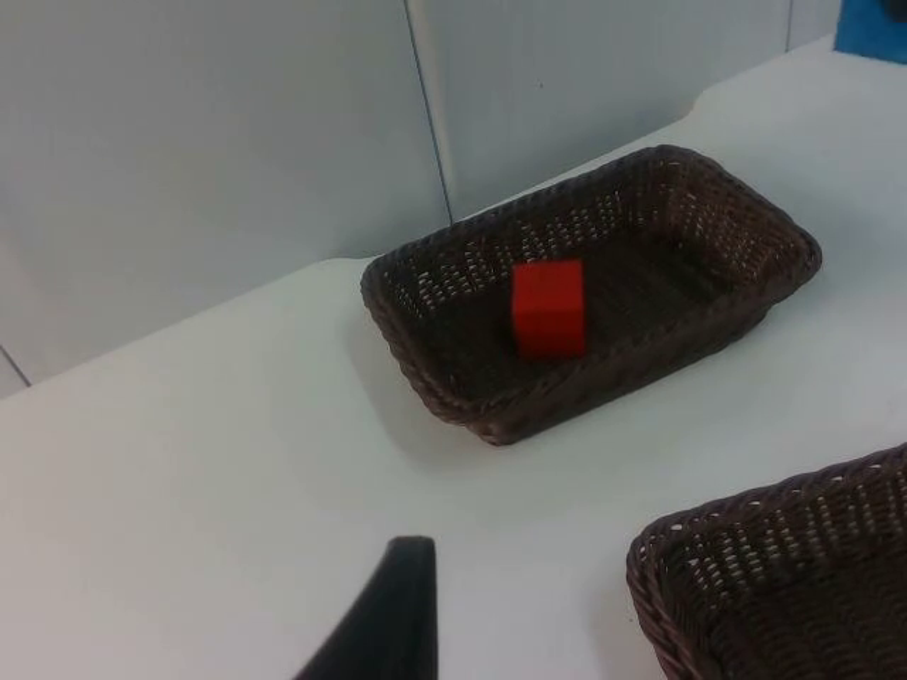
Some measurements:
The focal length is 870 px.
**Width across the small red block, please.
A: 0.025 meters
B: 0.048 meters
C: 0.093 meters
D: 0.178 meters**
B

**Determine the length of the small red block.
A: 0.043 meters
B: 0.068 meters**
B

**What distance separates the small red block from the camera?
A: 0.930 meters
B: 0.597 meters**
B

